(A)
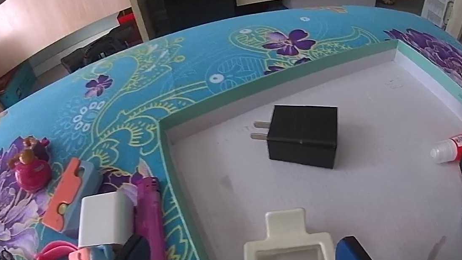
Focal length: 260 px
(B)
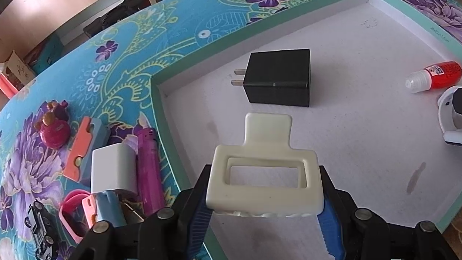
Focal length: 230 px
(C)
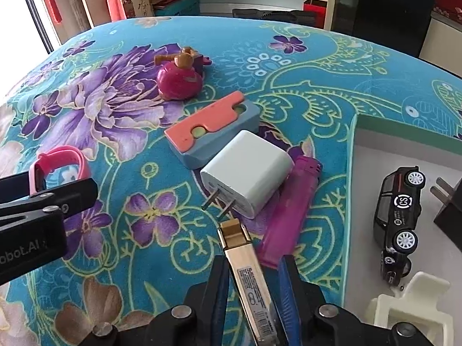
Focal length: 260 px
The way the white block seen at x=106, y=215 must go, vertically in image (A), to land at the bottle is up.
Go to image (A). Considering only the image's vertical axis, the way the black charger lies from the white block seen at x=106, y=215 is up.
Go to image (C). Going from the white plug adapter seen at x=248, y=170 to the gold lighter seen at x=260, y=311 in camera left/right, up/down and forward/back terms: 6 mm to the right, 69 mm down and 38 mm back.
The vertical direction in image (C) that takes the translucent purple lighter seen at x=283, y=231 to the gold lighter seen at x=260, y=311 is down.
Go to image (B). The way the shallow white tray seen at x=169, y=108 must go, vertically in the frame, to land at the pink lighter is down.
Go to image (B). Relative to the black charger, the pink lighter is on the left in the image.
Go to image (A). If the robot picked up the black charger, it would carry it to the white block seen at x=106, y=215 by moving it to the left in the frame.
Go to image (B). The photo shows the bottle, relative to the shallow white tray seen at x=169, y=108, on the right.
